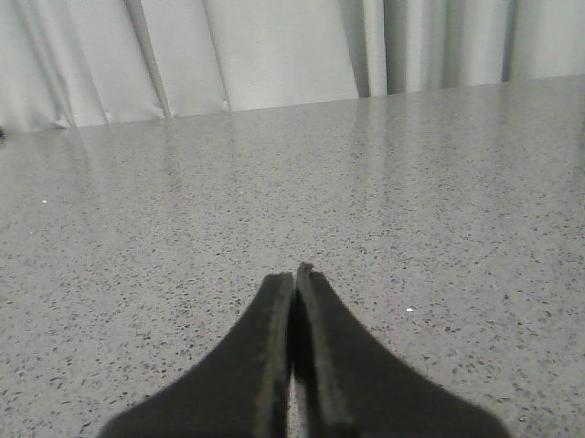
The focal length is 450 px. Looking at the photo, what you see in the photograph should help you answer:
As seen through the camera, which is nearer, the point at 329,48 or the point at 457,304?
the point at 457,304

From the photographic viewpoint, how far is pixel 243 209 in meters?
0.358

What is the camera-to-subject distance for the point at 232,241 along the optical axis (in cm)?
31.3

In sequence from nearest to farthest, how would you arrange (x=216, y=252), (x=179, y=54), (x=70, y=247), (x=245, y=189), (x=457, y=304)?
1. (x=457, y=304)
2. (x=216, y=252)
3. (x=70, y=247)
4. (x=245, y=189)
5. (x=179, y=54)

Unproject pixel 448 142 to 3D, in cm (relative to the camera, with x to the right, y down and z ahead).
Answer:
(15.6, -5.6, 45.2)

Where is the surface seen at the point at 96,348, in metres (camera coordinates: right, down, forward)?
(-0.099, 0.075, 0.227)

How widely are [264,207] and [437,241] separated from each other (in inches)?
5.37

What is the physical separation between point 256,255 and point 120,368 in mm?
107

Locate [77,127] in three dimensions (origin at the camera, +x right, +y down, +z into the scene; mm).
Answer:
(-321, -106, 671)

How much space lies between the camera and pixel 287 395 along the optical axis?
0.089 m

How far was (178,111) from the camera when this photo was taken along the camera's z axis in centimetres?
66.3

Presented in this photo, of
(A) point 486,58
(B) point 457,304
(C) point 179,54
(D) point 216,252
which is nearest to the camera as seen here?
(B) point 457,304

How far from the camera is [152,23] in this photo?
600mm

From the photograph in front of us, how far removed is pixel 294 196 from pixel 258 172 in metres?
0.070

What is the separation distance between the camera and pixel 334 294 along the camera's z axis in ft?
0.344

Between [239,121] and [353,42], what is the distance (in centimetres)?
20.5

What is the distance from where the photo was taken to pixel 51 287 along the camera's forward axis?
28.2cm

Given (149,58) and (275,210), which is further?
(149,58)

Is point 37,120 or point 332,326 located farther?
point 37,120

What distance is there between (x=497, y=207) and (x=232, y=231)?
190 millimetres

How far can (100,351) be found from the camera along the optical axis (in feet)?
0.738

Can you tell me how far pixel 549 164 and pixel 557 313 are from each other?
0.201 metres

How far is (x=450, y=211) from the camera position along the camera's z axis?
0.321 m
